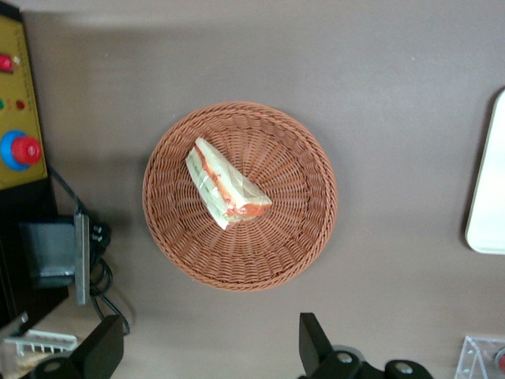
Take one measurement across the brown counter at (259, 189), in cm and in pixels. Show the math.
Actual size ≈ 65.5 cm
Opposite edges: (73, 189), (469, 189)
Size in the image = 469 − 73 = 396 px
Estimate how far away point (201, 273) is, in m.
0.50
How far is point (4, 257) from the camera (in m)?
0.42
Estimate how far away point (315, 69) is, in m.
0.46
